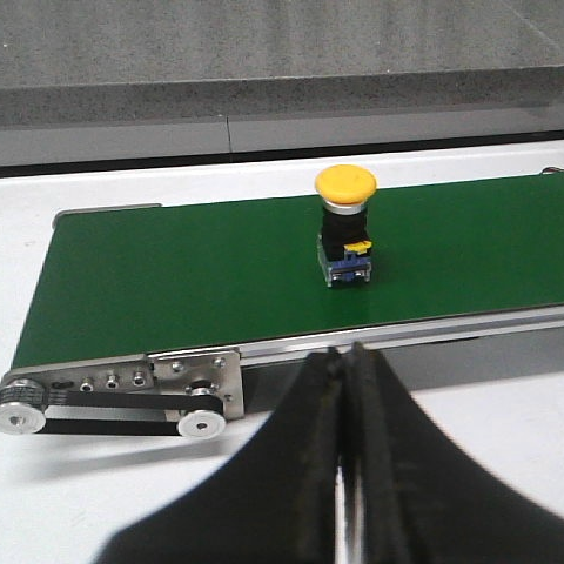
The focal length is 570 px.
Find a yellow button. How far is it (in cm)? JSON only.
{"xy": [343, 185], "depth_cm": 34.6}
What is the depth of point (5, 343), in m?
0.43
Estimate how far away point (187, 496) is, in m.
0.06
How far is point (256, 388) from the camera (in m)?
0.41
